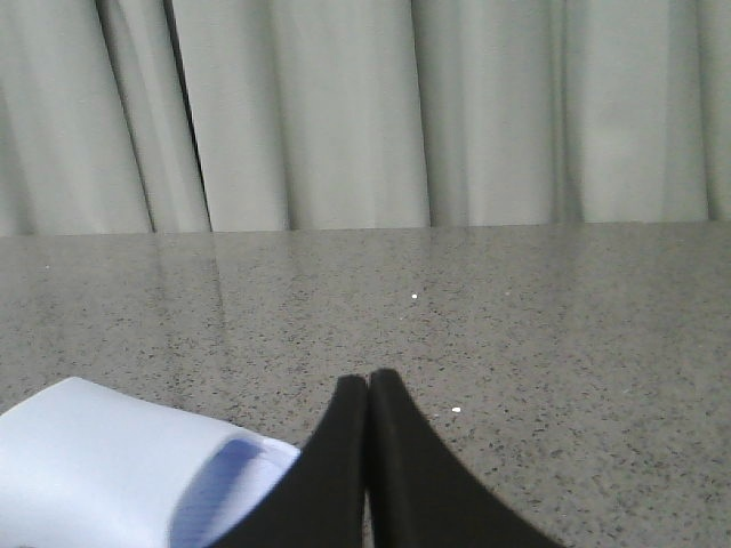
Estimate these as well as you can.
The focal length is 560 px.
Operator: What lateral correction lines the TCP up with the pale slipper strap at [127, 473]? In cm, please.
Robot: Around 8.5 centimeters to the left.
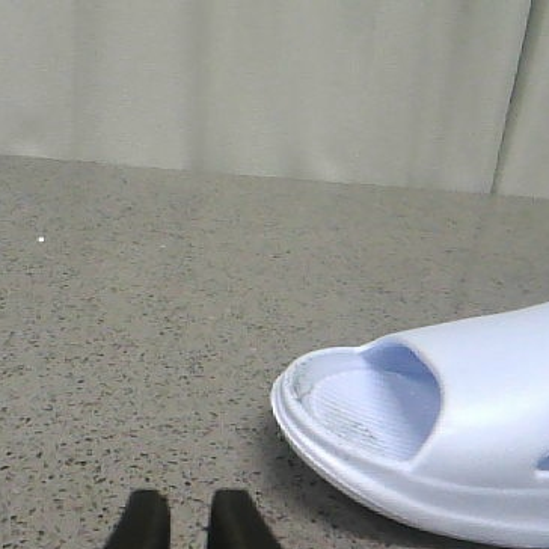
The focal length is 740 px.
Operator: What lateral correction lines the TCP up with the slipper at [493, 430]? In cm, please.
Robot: Around 9.2 centimeters to the right.
